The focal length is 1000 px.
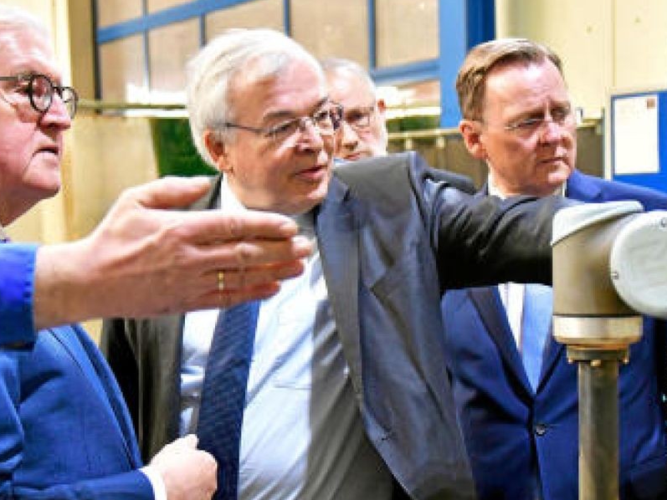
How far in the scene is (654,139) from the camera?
3.07m

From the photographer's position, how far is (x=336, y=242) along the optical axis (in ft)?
4.98

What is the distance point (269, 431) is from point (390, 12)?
11.7ft

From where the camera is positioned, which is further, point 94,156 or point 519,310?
point 94,156

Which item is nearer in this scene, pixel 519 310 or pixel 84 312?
pixel 84 312

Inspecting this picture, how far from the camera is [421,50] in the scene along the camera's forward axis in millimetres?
4514

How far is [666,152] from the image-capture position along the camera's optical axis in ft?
10.0

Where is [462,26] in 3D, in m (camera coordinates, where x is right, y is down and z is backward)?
(0.50, -0.87, -3.90)

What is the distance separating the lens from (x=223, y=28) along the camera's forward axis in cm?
584

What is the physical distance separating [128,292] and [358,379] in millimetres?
815

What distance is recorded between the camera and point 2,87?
4.02ft

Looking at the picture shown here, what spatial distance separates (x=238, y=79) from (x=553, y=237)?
1.05 meters

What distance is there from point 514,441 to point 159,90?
5.30m

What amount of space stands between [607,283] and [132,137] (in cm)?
357

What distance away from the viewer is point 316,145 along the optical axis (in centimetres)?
159

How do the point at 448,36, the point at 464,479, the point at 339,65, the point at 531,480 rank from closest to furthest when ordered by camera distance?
the point at 464,479
the point at 531,480
the point at 339,65
the point at 448,36

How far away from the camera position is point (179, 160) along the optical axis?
4118 mm

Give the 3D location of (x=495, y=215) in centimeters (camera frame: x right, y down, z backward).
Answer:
(23, -5, -142)

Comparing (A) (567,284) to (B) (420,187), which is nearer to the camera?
(A) (567,284)

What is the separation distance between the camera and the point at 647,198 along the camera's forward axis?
173cm

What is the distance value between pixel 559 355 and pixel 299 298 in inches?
18.6

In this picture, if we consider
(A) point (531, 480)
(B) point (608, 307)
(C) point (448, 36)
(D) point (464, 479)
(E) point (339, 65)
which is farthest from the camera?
(C) point (448, 36)

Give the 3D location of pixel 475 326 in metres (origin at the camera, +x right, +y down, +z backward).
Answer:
(0.25, 0.13, -1.75)
